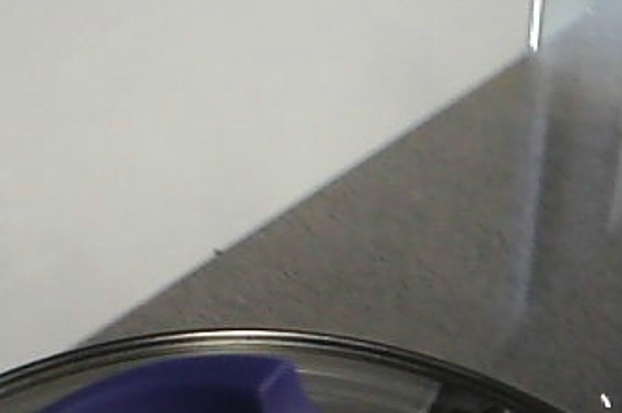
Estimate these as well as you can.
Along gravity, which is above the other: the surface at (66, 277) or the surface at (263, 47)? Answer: the surface at (263, 47)
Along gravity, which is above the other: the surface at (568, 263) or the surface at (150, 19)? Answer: the surface at (150, 19)
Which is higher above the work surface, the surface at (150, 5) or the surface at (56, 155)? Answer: the surface at (150, 5)
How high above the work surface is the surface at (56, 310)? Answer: approx. 2.5 cm
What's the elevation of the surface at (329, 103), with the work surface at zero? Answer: approx. 5.9 cm
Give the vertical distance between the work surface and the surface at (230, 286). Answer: approx. 0.0 cm
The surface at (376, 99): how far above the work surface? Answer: approx. 4.5 cm
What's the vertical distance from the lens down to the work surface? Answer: approx. 29.5 cm
